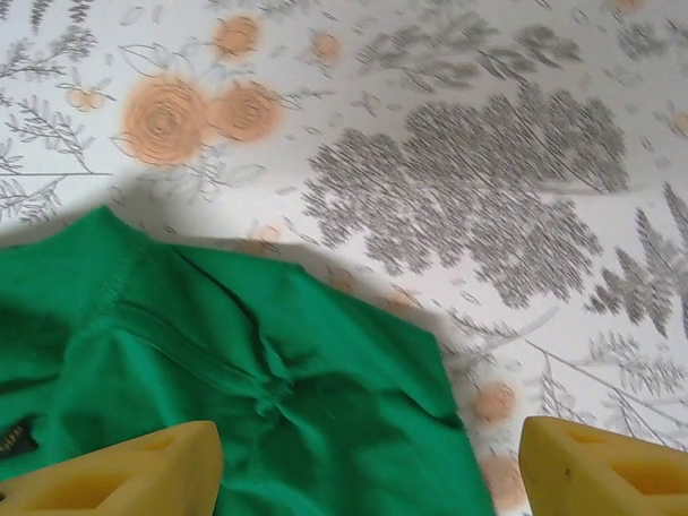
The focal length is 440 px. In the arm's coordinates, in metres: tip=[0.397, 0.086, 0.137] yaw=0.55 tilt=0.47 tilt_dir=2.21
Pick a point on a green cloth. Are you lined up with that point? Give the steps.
Green cloth: pixel (134, 334)
Spot straight below the gripper: (379, 361)
Error right in the image: about -0.099 m
Error up in the image: about 0.015 m
Image right, in the arm's axes = (cos(yaw), sin(yaw)) = (cos(0.55), sin(0.55)) = (0.853, 0.523)
Image up, in the arm's axes = (-sin(yaw), cos(yaw)) = (-0.523, 0.853)
Move = error right * image right + error up * image up = -0.099 * (0.853, 0.523) + 0.015 * (-0.523, 0.853) = (-0.092, -0.039) m
Target = tip + move = (0.397, 0.086) + (-0.092, -0.039) = (0.305, 0.047) m
Length of the move = sqrt((-0.092)^2 + (-0.039)^2) = 0.100 m
Lined up (within 0.02 m)? 0.100 >= 0.02, so no
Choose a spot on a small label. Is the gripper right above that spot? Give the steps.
Small label: pixel (20, 440)
Spot straight below the gripper: (379, 361)
Error right in the image: about -0.154 m
Error up in the image: about -0.032 m
Image right, in the arm's axes = (cos(yaw), sin(yaw)) = (cos(0.55), sin(0.55)) = (0.853, 0.523)
Image up, in the arm's axes = (-sin(yaw), cos(yaw)) = (-0.523, 0.853)
Move = error right * image right + error up * image up = -0.154 * (0.853, 0.523) + (-0.032) * (-0.523, 0.853) = (-0.115, -0.108) m
Target = tip + move = (0.397, 0.086) + (-0.115, -0.108) = (0.282, -0.022) m
Length of the move = sqrt((-0.115)^2 + (-0.108)^2) = 0.158 m
Lined up (within 0.02 m)? 0.158 >= 0.02, so no
